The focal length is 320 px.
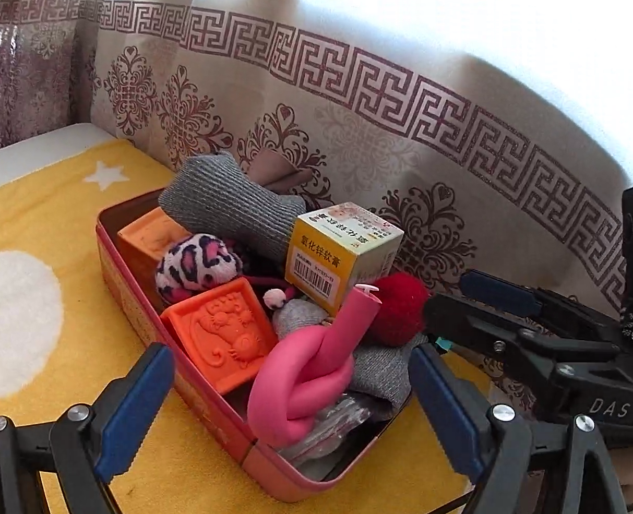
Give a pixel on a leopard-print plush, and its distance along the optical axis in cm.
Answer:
[194, 264], 16.5 cm

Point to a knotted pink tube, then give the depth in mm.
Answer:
(301, 384), 139 mm

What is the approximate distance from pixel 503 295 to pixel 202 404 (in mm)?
197

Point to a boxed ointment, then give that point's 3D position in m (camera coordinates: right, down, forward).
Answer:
(338,249), at (0.011, -0.004, 0.164)

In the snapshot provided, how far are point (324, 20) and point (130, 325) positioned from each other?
0.273 metres

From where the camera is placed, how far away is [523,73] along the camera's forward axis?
0.552ft

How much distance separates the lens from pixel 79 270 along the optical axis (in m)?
0.222

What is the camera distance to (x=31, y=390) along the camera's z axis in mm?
134

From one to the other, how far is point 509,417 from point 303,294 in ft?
0.469

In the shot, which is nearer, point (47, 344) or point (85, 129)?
point (47, 344)

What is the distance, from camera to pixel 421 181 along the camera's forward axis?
0.249 metres

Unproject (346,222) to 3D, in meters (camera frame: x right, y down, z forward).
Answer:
(0.017, -0.020, 0.184)

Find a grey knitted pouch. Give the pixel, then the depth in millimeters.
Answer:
[229, 198], 183 millimeters

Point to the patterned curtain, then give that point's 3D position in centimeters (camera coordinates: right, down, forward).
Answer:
[390, 108], at (5.4, -10.5, 20.8)

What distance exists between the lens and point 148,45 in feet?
1.049

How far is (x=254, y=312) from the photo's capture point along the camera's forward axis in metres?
0.179

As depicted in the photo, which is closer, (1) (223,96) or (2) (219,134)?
(1) (223,96)

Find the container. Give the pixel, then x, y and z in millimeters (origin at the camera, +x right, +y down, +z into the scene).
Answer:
(140, 307), at (-107, 31, 173)

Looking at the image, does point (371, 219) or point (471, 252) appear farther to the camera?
point (471, 252)

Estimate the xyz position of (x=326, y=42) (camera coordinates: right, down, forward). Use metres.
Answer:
(0.011, -0.163, 0.205)

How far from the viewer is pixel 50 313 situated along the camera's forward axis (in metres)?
0.181

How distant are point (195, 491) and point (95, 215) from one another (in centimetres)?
27.9

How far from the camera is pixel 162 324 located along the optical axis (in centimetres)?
15.4
